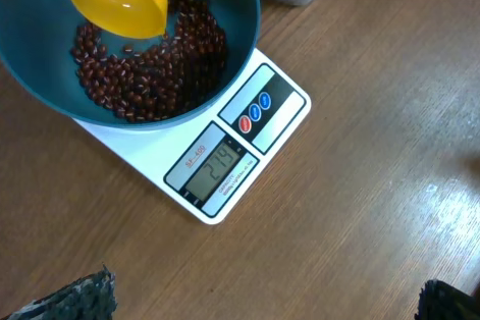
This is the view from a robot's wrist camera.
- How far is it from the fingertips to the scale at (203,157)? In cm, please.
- Measured at the fingertips, my distance to the scale at (203,157) is 21cm.
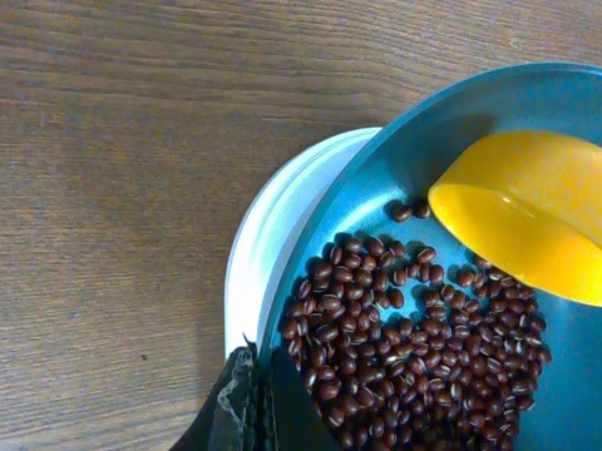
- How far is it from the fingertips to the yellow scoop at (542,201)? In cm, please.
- Measured at the fingertips, my distance to the yellow scoop at (542,201) is 9cm.
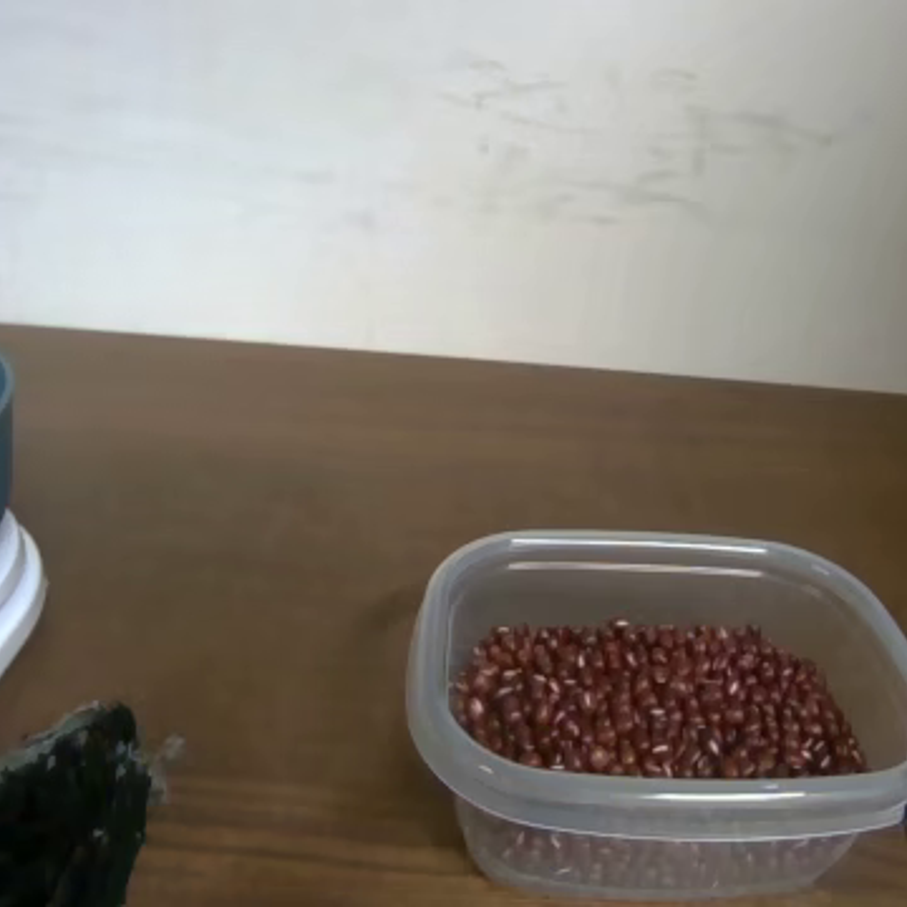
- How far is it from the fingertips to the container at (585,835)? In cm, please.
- Measured at the fingertips, my distance to the container at (585,835) is 15cm.
